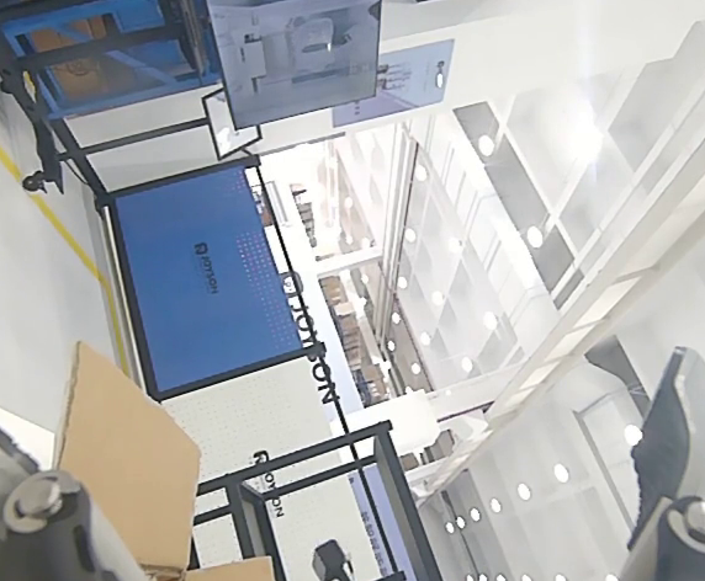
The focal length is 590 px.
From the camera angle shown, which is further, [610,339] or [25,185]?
[610,339]

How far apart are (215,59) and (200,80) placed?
41.3cm

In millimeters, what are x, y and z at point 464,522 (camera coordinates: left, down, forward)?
(-1203, 2509, 6175)

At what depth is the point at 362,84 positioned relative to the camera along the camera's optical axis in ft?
10.715

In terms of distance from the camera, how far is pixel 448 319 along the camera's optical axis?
6113 millimetres

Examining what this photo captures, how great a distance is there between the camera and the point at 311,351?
350.7 centimetres

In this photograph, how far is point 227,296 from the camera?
3669 mm

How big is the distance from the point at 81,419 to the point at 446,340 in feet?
19.437

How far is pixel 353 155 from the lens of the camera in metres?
5.205

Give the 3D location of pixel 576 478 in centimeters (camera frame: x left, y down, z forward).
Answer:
(-227.7, 191.0, 577.3)

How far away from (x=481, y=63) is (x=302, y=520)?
2.960m

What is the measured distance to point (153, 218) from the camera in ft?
12.872

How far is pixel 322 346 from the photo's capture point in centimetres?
352.2

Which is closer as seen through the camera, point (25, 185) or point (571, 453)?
point (25, 185)

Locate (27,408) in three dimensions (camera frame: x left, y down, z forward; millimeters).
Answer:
(1189, 430, 2171)

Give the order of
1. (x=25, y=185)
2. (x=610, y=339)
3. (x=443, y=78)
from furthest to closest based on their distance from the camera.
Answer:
(x=610, y=339) → (x=443, y=78) → (x=25, y=185)

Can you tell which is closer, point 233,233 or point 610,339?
point 233,233

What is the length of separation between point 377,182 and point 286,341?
7.527ft

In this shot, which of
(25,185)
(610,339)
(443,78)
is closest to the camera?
(25,185)

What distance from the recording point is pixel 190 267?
376.1 cm

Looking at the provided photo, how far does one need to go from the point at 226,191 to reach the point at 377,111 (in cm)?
113.0

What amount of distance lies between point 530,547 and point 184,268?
15.488 feet

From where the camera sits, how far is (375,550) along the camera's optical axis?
3100 mm
